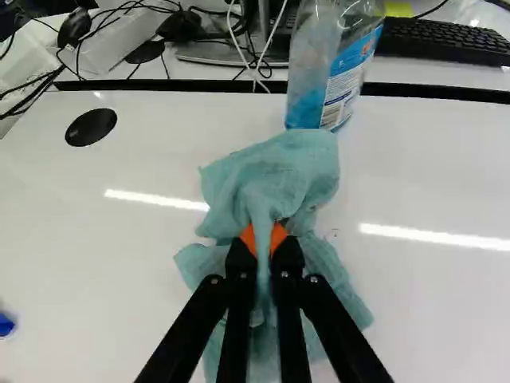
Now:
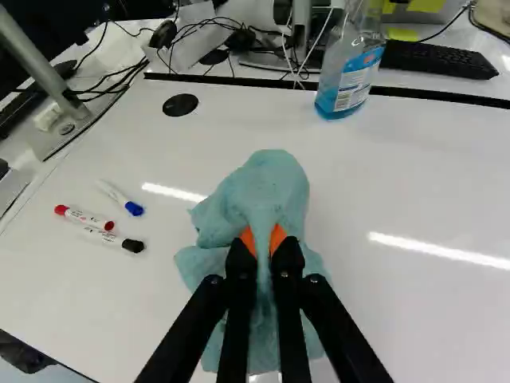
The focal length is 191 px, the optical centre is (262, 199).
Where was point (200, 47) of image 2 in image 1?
[124, 40]
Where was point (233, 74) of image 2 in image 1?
[167, 75]
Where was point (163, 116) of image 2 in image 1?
[67, 146]
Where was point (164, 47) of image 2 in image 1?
[68, 45]
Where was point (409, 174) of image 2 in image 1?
[430, 228]
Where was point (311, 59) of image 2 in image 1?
[272, 48]
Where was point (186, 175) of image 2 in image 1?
[83, 252]
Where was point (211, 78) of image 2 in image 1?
[138, 83]
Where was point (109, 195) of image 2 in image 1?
out of view
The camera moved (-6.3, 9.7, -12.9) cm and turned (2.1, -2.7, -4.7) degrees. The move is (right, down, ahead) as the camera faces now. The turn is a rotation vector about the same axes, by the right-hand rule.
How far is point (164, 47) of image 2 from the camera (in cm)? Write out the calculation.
Same point in image 1: (68, 45)
Lens distortion: too large to triangulate
Estimated depth ~ 49.6 cm
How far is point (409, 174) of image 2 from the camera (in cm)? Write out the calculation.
Same point in image 1: (430, 228)
Lens distortion: small
Without the rotation = (430, 228) rotated by (-2.1, 2.7, 4.7) degrees = (445, 251)
Shift in y = 251 - 174 = 77 px
Pixels from centre = 251 - 199 = 52 px
Depth = (focal length * move down - pixels from centre * move ahead) / shift = (191 * 9.7 - 52 * (-12.9)) / 77 = (1852.7 - (-670.8)) / 77 = 2523.5 / 77 = 32.8 cm
